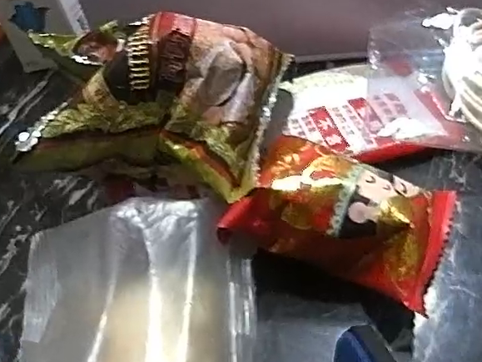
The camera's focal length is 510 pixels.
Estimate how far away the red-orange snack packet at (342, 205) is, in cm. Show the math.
Real span ≈ 3.1 cm
Opposite edges: (321, 267), (358, 162)
Span in the image = √((358 − 321)² + (267 − 162)²) = 111 px
Depth = focal length × real span / span in the image = 510 × 3.1 / 111 = 14.2 cm
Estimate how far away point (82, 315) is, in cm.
14.0
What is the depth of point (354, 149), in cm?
17.1
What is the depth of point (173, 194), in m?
0.155
